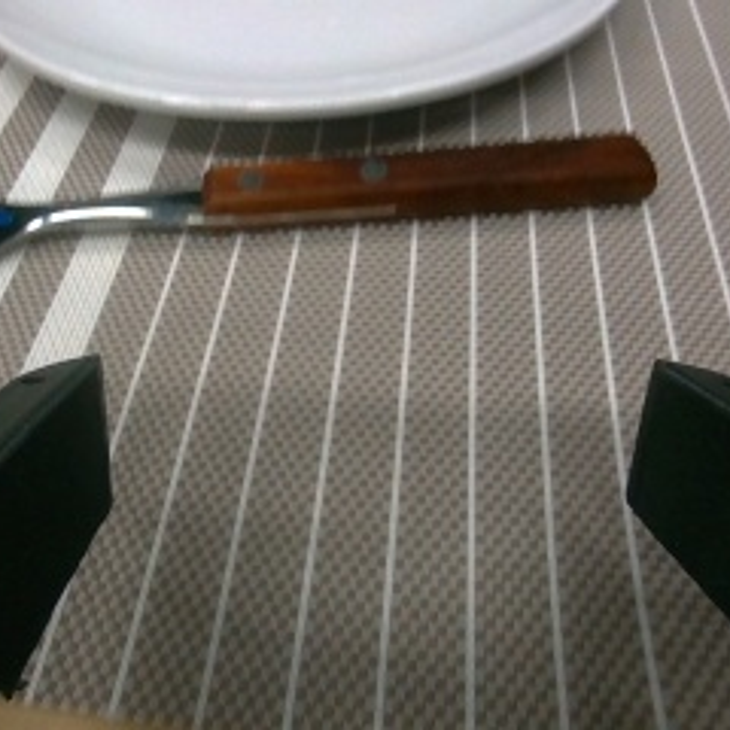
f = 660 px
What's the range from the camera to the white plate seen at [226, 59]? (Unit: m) The camera is 0.176 m from the white plate seen at [226, 59].
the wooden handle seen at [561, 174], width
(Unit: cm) Approximately 1.3 cm.
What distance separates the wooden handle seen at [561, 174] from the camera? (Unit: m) The depth is 0.141 m.
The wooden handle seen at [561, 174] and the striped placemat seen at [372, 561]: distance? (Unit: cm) Close to 9.2 cm.
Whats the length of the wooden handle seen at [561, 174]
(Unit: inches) 3.8 in.
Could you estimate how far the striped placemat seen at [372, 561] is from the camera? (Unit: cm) Roughly 10.6 cm from the viewpoint.
